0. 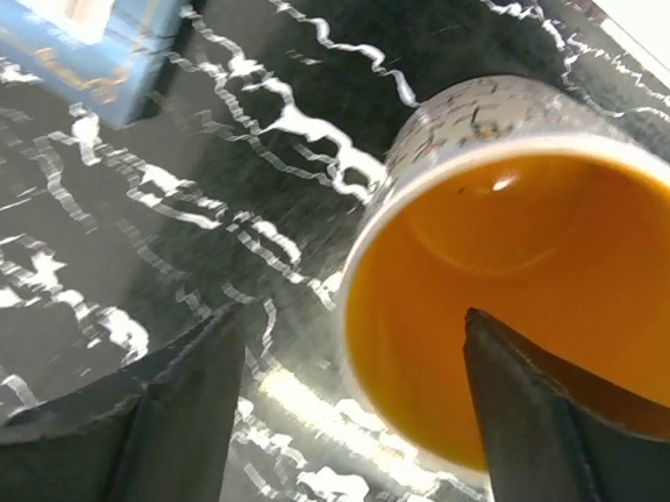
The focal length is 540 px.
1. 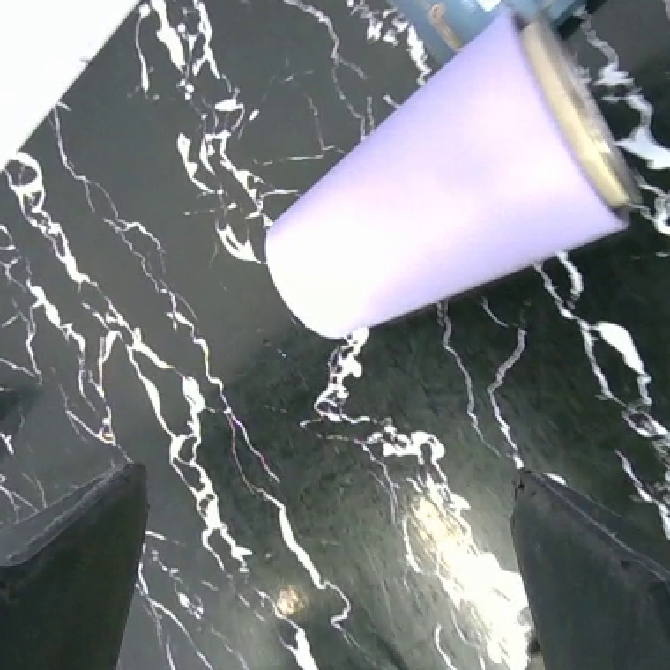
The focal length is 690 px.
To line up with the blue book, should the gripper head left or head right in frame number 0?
left

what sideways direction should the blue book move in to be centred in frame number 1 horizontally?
left

